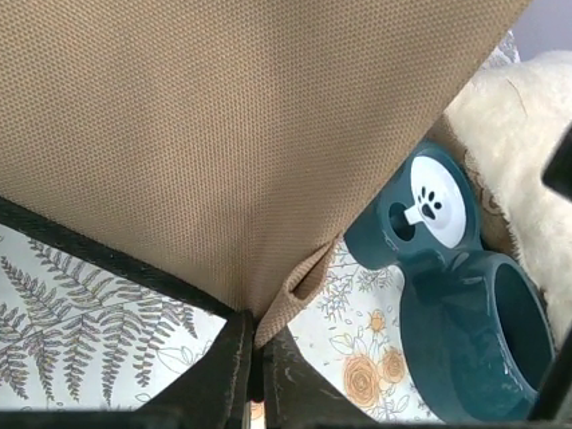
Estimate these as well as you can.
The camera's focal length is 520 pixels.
Input: Estimate the camera's range to point (521, 322). [centimetres] Reply in plain English.
Output: Maybe 50.3 cm.
Input: Can you tell me whether point (569, 290) or point (141, 32) is closer to the camera? Reply in plain English.
Output: Point (141, 32) is closer.
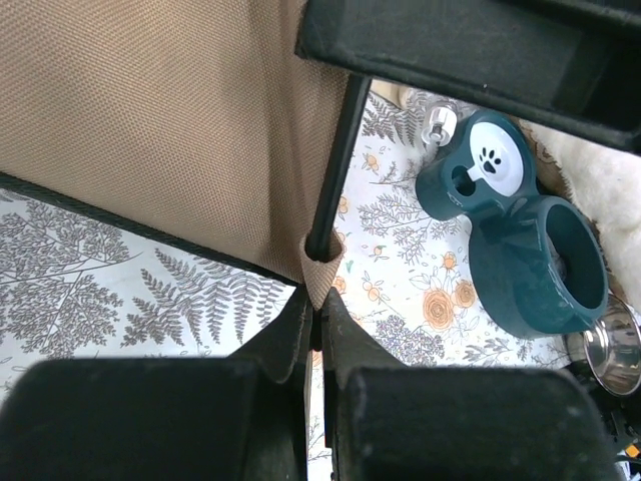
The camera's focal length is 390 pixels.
Input: Estimate the camera's range to point (443, 275). [centimetres] Reply in plain English.
Output: Maybe 40.4 cm.
Input: Can you tell me whether point (558, 65) or point (593, 259) is closer to the camera? Reply in plain English.
Output: Point (558, 65) is closer.
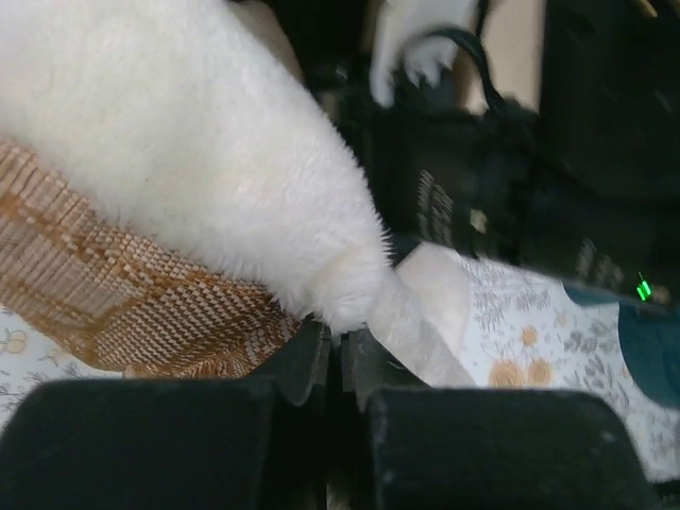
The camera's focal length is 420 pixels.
Input: Estimate the camera's range to point (188, 87). [centimetres] Reply in plain English.
Output: Maybe 11.5 cm.
Input: Can you tell me whether point (222, 354) or point (259, 245) is closer to the camera? Reply in plain English.
Output: Point (259, 245) is closer.
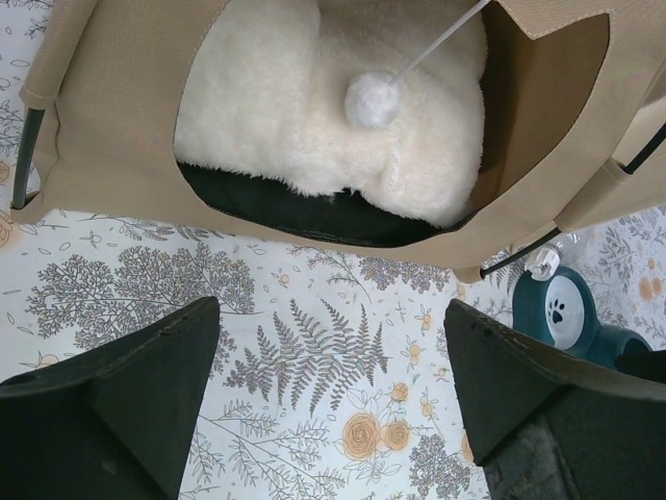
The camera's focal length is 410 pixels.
Input: Estimate the camera's range to point (645, 30). [centimetres] Reply in plain English.
Output: Maybe 20.6 cm.
Input: Can you tell me whether point (191, 455) or point (369, 357) is closer to the camera? Reply in plain English.
Output: Point (191, 455) is closer.
